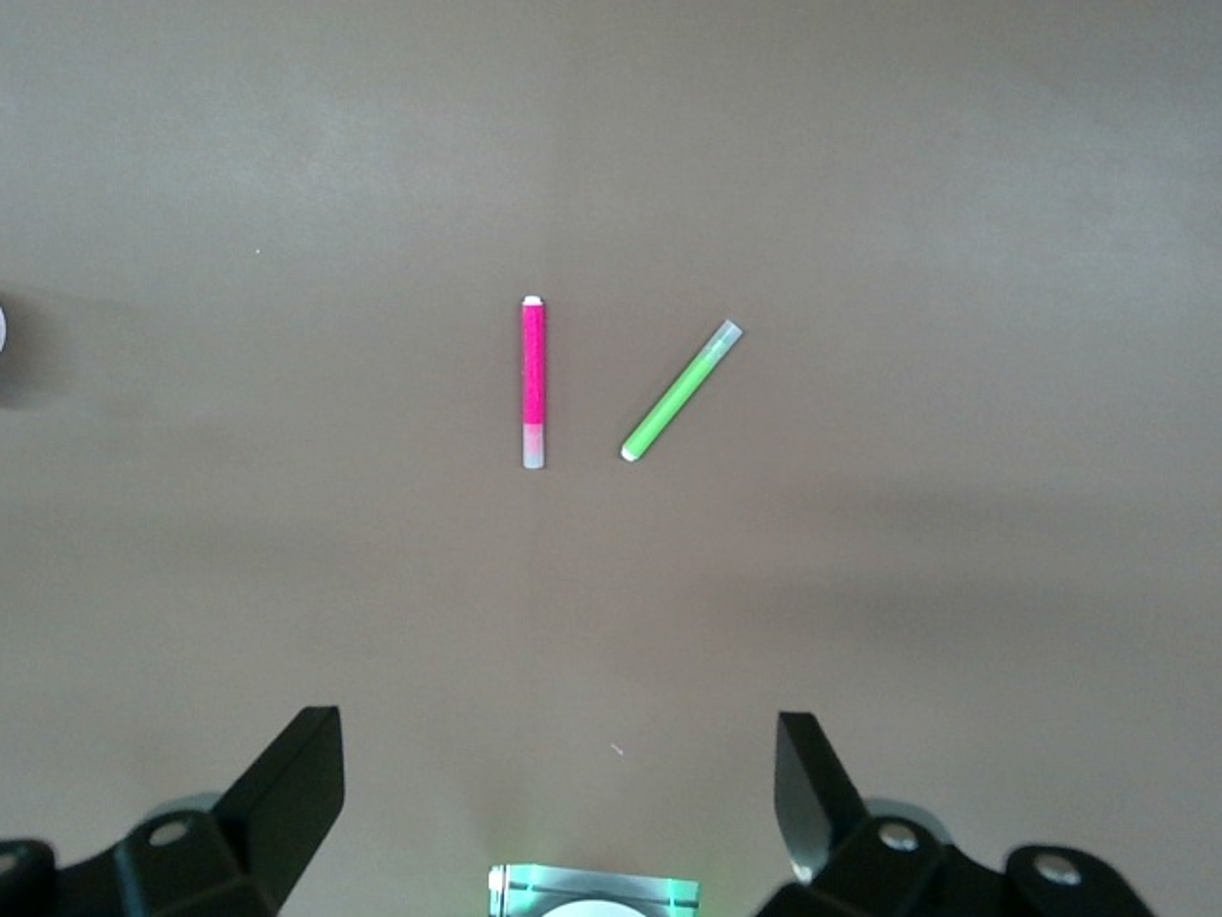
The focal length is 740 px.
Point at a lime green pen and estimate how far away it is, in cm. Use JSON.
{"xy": [680, 390], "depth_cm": 56.7}
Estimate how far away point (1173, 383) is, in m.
0.565
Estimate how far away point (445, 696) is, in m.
0.647
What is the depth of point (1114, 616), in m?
0.609
